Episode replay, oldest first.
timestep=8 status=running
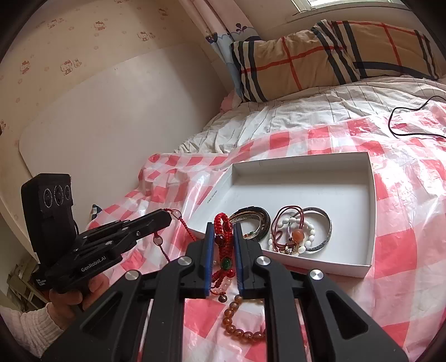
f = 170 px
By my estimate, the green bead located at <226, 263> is 111 millimetres from the camera.
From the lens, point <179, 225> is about 330 millimetres away.
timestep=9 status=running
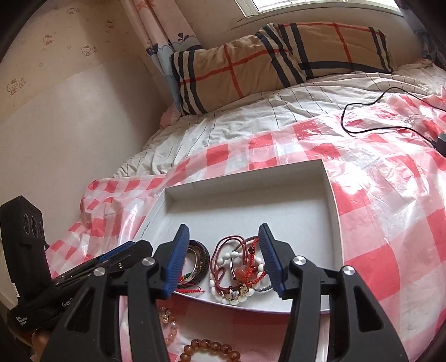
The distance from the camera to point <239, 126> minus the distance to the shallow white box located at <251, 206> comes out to 295 millimetres.
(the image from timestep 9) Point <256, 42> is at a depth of 571 millimetres.
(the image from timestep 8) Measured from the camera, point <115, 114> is 671 millimetres away.
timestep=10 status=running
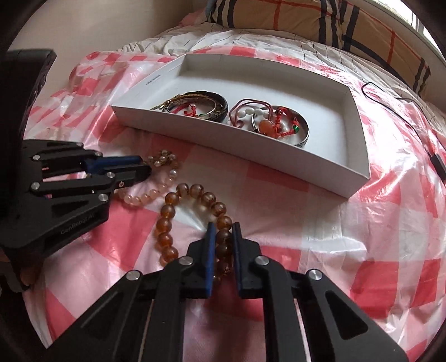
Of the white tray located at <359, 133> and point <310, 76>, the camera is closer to the white tray located at <359, 133>.
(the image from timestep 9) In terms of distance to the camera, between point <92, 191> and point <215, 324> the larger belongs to point <92, 191>.
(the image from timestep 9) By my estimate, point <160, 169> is 572 millimetres from the camera.
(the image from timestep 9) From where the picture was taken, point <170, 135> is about 797 millimetres away.
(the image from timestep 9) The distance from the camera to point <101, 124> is 690 millimetres.
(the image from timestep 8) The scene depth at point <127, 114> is 716 millimetres.
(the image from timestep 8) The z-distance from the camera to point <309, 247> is 183 millimetres.
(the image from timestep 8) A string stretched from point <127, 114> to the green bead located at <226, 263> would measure 885 millimetres.
